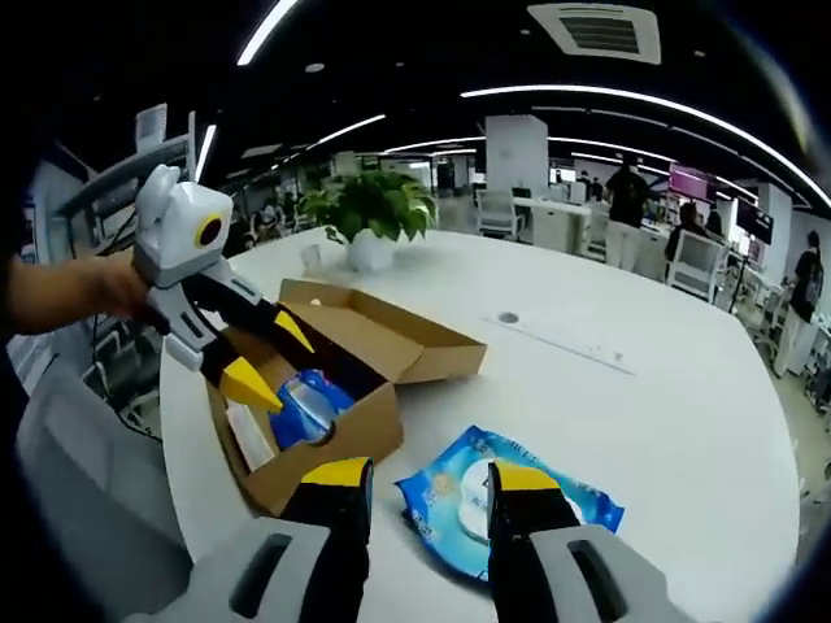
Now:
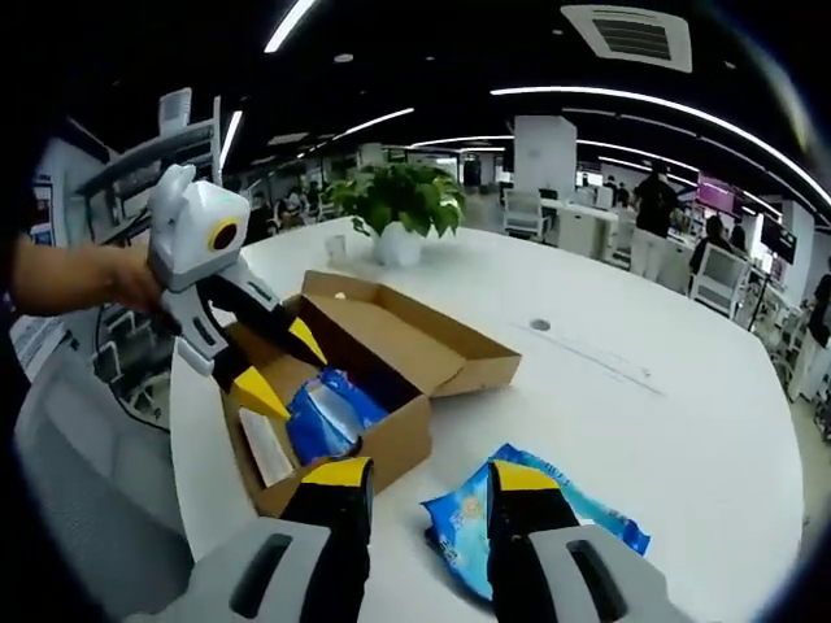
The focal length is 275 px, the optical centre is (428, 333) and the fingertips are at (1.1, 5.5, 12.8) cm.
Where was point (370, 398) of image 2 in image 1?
[345, 392]
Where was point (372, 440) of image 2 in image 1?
[343, 425]
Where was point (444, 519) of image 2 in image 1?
[416, 496]
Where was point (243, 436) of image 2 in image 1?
[231, 432]
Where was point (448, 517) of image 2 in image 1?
[420, 493]
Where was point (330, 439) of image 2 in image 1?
[308, 428]
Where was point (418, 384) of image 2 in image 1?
[385, 374]
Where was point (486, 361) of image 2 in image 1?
[447, 349]
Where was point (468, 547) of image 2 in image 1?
[441, 522]
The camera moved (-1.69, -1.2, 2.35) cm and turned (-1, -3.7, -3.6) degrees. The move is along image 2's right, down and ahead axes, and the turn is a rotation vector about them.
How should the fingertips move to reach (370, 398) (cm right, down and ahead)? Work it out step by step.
In image 1: (345, 392)
Lens distortion: too large to triangulate
Depth ≈ 26.9 cm
Right of the camera ≈ -5.8 cm
Down from the camera ≈ 6.6 cm
From the fingertips = (right, down, depth) - fingertips = (-5.8, 6.6, 26.9) - (1.1, 5.5, 12.8) = (-6.9, 1.1, 14.1) cm
Is that point where the fingertips would close? no
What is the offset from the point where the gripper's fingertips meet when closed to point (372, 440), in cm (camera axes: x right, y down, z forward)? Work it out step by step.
In image 1: (343, 425)
Lens distortion: small
Corrected for the turn = (343, 425) rotated by (1, 3.7, 3.6) degrees = (357, 413)
Parallax in y = 413 - 440 = -27 px
Pixels from centre = 413 - 333 = 80 px
Depth = (focal length × move down - pixels from centre × move ahead) / parallax = (275 × (-1.2) - 80 × 2.35) / (-27) = (-330 - 188) / (-27) = -518 / (-27) = 19.2 cm
Right of the camera ≈ -4.2 cm
Down from the camera ≈ 8.0 cm
From the fingertips = (right, down, depth) - fingertips = (-4.2, 8.0, 19.2) - (1.1, 5.5, 12.8) = (-5.3, 2.5, 6.4) cm
Is that point where the fingertips would close? no
